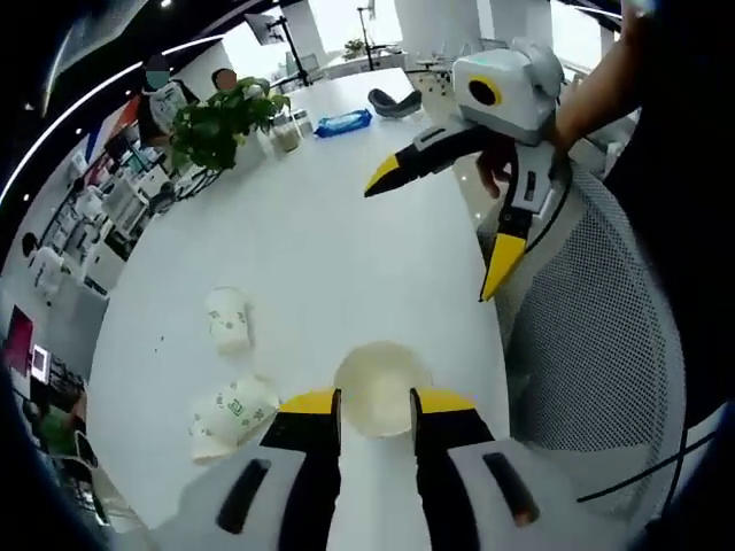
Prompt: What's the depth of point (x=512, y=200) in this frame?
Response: The camera is 14.6 cm from point (x=512, y=200).

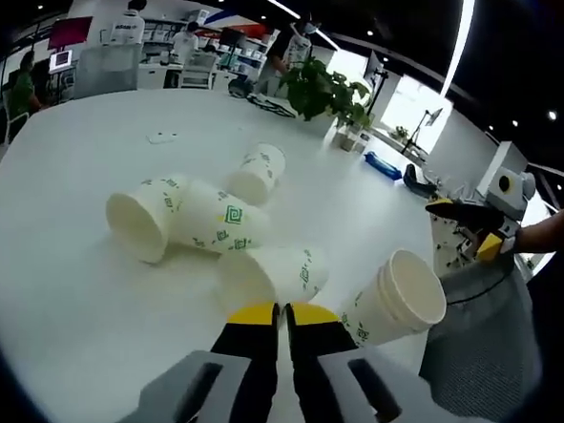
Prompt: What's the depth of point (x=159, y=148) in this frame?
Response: The camera is 31.9 cm from point (x=159, y=148).

